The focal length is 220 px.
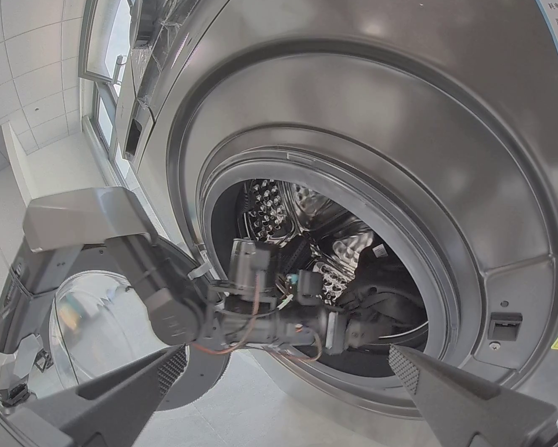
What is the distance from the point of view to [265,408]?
52.8cm

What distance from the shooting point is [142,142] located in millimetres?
280

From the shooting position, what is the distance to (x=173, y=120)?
0.665ft

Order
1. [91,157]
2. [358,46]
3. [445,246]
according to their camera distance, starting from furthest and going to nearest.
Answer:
[91,157] → [445,246] → [358,46]

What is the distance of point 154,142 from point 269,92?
203mm

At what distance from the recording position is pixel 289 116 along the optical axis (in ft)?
0.430

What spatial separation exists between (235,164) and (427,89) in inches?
5.80

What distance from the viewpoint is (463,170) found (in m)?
0.080

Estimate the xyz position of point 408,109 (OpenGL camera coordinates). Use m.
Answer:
(0.059, 0.053, -0.084)

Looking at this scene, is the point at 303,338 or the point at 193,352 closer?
the point at 303,338

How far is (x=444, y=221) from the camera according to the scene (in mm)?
99

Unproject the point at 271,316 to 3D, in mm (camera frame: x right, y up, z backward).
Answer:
(-8, -99, -221)

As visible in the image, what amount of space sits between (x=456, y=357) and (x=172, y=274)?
27.4 centimetres

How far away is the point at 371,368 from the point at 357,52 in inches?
12.65

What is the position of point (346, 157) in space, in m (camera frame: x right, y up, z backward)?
(0.039, 0.039, -0.121)

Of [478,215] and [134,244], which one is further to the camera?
[134,244]

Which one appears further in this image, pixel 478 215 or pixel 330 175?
pixel 330 175

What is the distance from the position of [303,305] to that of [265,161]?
0.163 metres

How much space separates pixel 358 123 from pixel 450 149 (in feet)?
0.157

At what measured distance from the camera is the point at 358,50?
0.082m

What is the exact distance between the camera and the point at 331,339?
22.2cm

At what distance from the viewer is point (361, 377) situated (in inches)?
9.22

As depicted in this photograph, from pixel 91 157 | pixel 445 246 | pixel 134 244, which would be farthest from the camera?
pixel 91 157
